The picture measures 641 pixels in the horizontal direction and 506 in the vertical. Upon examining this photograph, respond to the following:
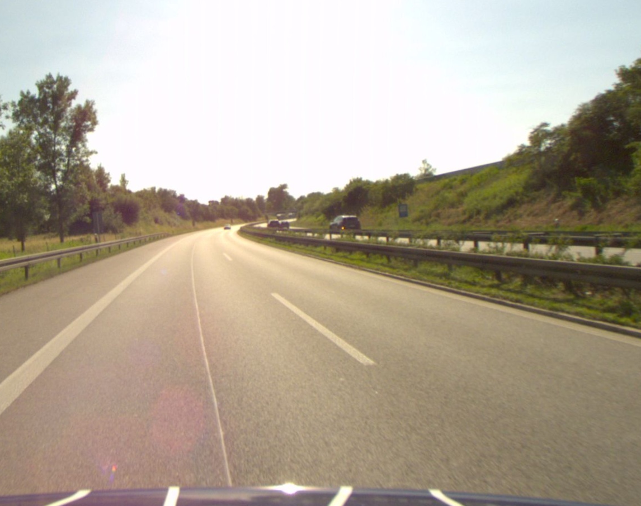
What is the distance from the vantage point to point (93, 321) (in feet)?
27.3

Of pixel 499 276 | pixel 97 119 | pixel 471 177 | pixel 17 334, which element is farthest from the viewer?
pixel 471 177

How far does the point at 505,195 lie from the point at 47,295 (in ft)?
134

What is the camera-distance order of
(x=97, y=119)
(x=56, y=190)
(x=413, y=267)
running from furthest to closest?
(x=97, y=119) > (x=56, y=190) > (x=413, y=267)

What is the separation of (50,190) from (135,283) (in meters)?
30.2

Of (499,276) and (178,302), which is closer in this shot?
(178,302)

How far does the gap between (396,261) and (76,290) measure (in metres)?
10.4

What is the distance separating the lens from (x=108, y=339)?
23.0ft

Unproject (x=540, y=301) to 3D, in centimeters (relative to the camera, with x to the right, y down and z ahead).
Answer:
(362, 85, 1064)

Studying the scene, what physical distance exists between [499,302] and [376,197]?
72.0m

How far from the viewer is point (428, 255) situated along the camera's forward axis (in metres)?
15.3

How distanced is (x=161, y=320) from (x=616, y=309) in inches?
283

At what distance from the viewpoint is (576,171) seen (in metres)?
41.5

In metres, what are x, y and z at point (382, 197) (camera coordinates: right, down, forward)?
(7.48, -8.07, 78.30)

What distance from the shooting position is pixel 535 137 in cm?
4620

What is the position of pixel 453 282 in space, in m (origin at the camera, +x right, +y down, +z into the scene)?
(2.80, 0.67, 13.37)

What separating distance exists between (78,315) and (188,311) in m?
2.12

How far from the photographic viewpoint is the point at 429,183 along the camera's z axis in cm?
7297

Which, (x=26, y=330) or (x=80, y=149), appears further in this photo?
(x=80, y=149)

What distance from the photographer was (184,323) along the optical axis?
8546mm

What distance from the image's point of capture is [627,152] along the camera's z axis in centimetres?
3902

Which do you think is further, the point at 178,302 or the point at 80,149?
the point at 80,149

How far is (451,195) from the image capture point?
58833 millimetres
